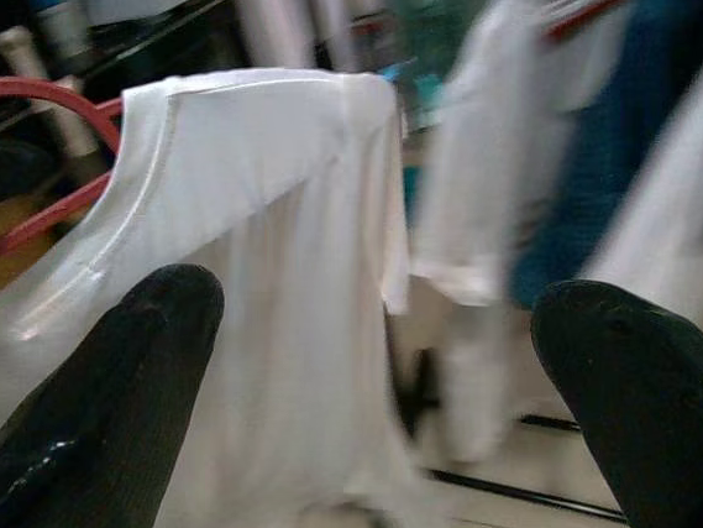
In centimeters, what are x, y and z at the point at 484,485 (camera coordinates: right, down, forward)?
(24.5, 40.5, 93.1)

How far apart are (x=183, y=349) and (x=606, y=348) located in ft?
0.22

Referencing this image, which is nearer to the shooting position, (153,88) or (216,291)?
(216,291)

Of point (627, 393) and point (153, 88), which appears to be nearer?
point (627, 393)

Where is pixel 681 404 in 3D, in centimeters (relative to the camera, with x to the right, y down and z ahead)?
(4.4, 1.9, 6.7)

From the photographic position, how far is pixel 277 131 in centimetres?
28.0

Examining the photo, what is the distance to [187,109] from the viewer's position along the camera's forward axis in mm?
238

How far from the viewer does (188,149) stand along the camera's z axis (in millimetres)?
248

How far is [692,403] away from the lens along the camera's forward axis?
6.6 centimetres

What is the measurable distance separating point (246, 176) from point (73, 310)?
112mm

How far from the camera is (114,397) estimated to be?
6.3cm

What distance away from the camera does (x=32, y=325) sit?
226mm

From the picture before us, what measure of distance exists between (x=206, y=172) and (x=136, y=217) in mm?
43

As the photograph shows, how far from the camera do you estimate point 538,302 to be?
0.10 meters

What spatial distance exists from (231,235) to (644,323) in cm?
25.9

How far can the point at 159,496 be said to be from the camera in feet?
0.26

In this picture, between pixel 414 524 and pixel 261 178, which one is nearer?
pixel 261 178

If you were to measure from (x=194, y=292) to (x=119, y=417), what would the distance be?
0.03 metres

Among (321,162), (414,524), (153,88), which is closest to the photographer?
(153,88)

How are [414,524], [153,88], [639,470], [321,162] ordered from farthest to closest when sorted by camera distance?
[414,524] → [321,162] → [153,88] → [639,470]

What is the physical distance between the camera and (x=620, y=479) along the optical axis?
79 millimetres

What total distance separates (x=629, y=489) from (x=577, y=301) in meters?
0.03

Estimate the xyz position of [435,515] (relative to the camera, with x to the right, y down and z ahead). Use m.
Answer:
(0.135, 0.403, 0.817)
